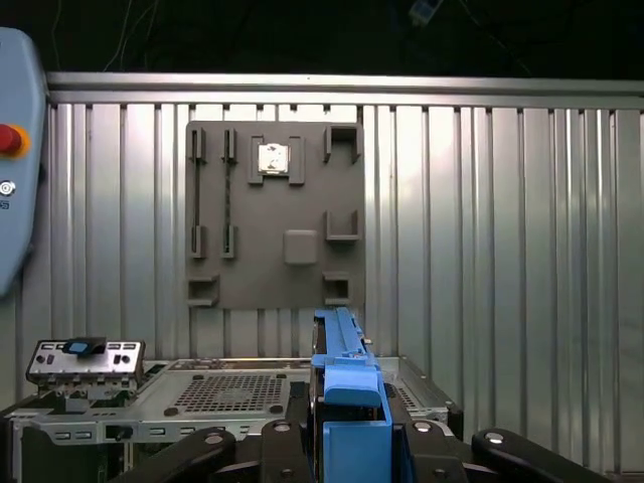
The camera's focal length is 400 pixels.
Next, the distance between the surface at 609,462 and the surface at 444,246. In centimeters, please.
about 34.0 cm
Does the surface at 41,381 lie farther from the camera than the surface at 444,246? Reply YES or NO.
NO
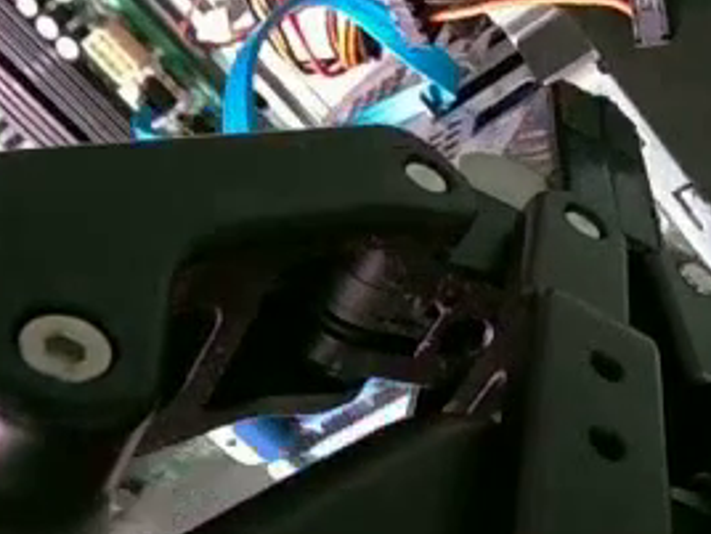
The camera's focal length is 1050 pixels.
Next, the distance between the surface at 486,197 and the surface at 539,205. In centimeters, please.
about 0.8 cm
Does the surface at 539,205 lie farther from the camera than the surface at 693,62? Reply YES or NO.
NO
